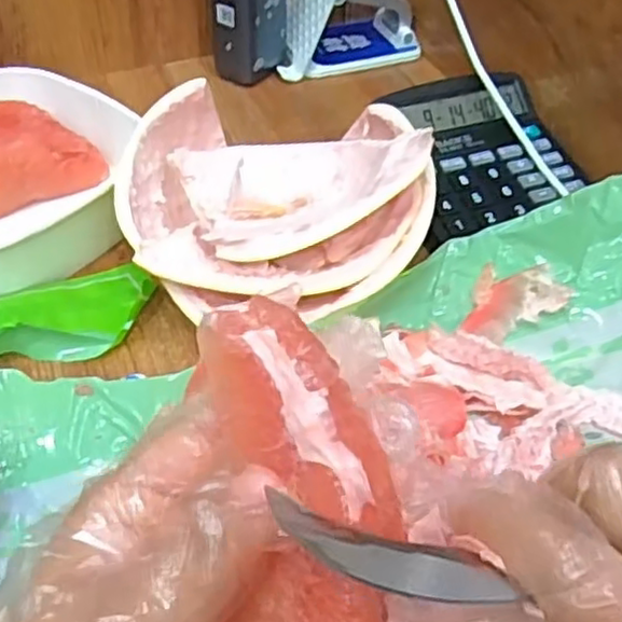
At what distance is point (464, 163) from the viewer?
48.4cm

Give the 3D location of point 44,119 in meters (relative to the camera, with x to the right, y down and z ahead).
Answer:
(-0.174, -0.126, 0.473)

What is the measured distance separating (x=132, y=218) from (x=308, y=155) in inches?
4.14

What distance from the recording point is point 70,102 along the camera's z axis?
1.621ft

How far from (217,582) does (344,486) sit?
3.7 centimetres

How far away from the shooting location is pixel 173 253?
0.36 metres

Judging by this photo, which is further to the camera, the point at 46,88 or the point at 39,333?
the point at 46,88

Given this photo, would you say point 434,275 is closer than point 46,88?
Yes

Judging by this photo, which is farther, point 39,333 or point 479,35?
point 479,35

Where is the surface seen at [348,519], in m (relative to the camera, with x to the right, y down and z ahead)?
(0.009, 0.049, 0.169)

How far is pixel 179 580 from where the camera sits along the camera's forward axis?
16.0cm

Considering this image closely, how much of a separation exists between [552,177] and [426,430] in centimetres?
24.1

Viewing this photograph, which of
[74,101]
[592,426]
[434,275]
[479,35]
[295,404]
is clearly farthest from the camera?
[479,35]

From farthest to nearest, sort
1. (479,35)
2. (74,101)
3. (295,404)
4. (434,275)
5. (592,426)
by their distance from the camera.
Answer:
(479,35), (74,101), (434,275), (592,426), (295,404)

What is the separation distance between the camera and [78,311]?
0.39 m

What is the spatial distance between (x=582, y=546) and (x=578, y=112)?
0.39 metres

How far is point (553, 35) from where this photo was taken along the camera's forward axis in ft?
1.60

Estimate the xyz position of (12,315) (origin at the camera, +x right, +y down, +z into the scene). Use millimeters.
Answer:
(-155, 2, 370)

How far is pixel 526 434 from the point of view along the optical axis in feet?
1.10

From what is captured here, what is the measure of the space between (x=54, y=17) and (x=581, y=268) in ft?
1.42

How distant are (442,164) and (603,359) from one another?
0.17m

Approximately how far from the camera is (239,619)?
0.610 ft

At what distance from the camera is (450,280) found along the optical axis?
403 millimetres
